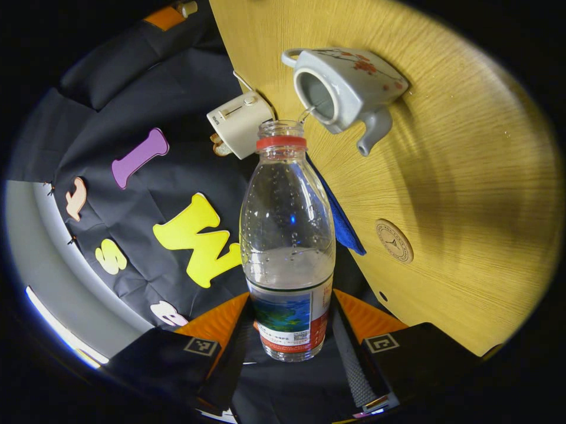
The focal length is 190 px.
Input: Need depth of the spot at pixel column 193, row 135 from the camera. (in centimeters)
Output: approximately 57.3 centimeters
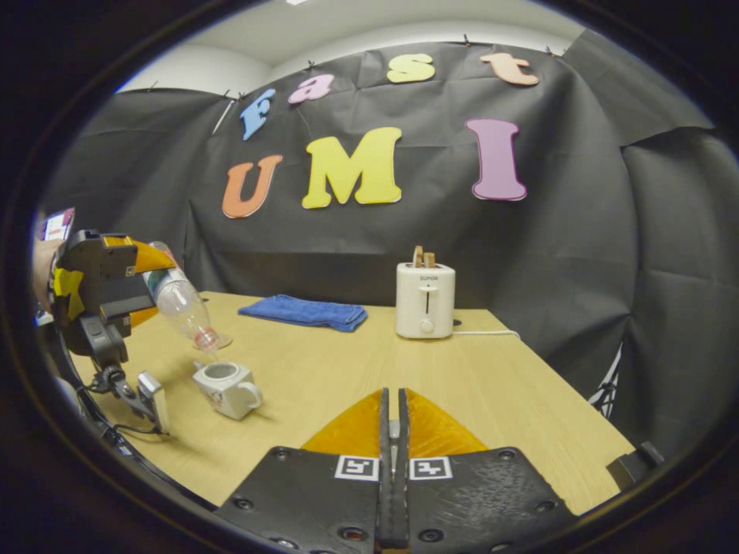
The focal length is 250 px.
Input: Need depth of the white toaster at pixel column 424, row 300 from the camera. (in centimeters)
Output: approximately 49.4 centimeters
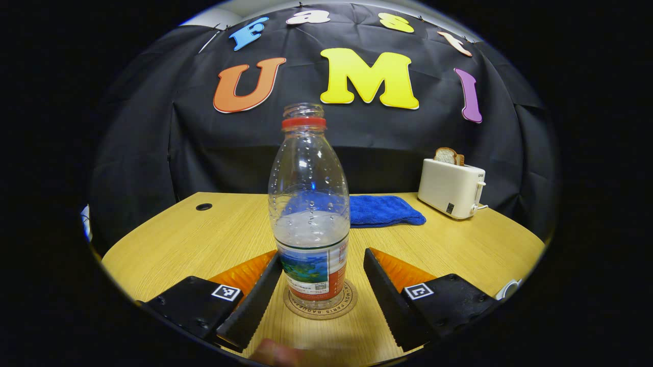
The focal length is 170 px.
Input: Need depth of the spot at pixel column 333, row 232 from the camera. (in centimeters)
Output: approximately 10.4 centimeters
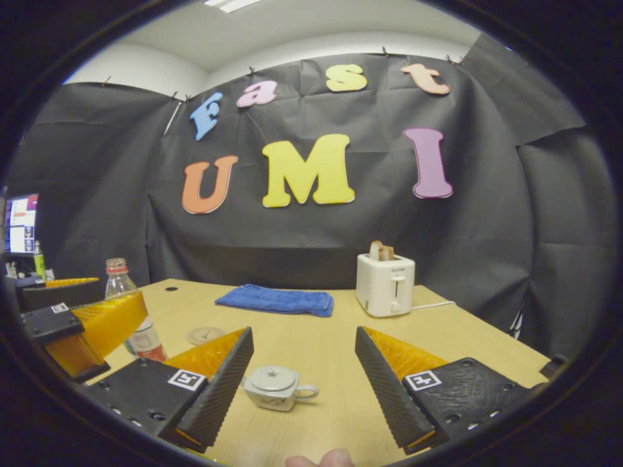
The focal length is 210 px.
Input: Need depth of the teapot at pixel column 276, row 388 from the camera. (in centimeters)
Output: approximately 16.7 centimeters
